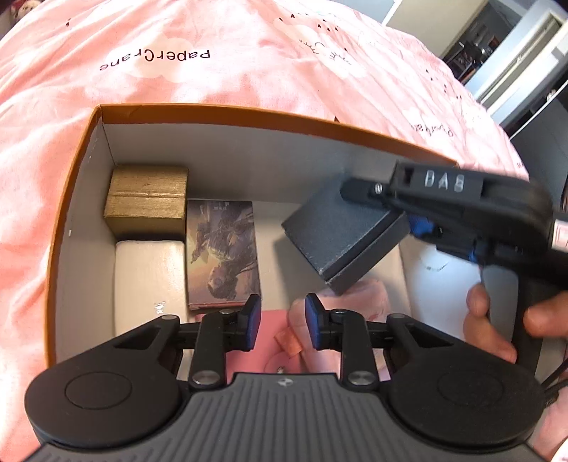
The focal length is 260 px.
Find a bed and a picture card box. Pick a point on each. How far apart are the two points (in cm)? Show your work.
Bed: pixel (178, 53), depth ≈ 29.6 cm
Picture card box: pixel (224, 252), depth ≈ 20.0 cm
Gap in the image plane ≈ 30.1 cm
Depth gap = 29.6 - 20.0 = 9.6 cm
Total distance = sqrt(gap in the image plane^2 + depth gap^2) = sqrt(30.1^2 + 9.6^2) = 31.6 cm
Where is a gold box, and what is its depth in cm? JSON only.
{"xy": [147, 201], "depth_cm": 16.0}
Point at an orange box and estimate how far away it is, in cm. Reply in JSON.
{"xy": [220, 114], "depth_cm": 14.3}
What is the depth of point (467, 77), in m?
2.375
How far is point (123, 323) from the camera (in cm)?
15.2
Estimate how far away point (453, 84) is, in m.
0.751
